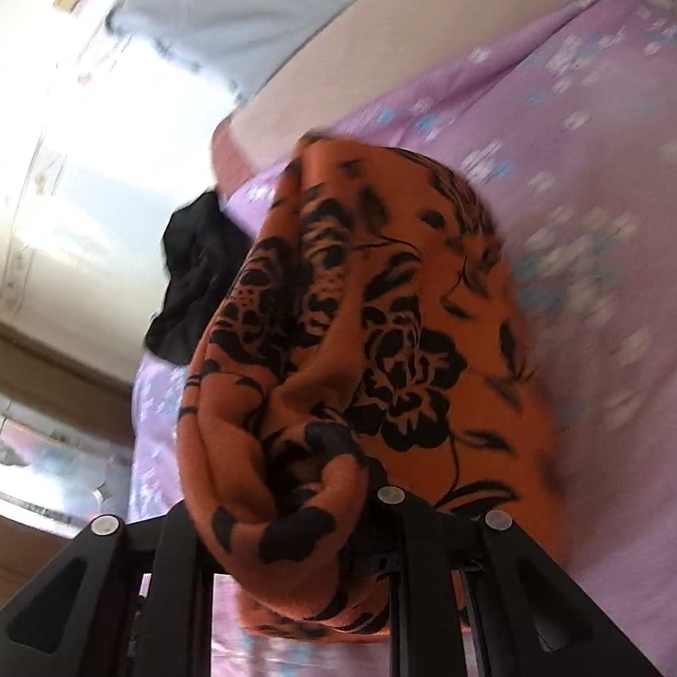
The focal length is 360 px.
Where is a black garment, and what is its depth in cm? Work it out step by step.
Pixel: (207, 249)
Opposite edges: (151, 351), (221, 211)
Size in pixels = √((221 − 151)² + (351 − 211)²) = 157 px
Actual size ≈ 27.6 cm
Distance from the camera = focal length × actual size / size in pixels = 360 × 27.6 / 157 = 63.3 cm
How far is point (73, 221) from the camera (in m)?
0.822
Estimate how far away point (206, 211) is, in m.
0.600
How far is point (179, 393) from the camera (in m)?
0.655
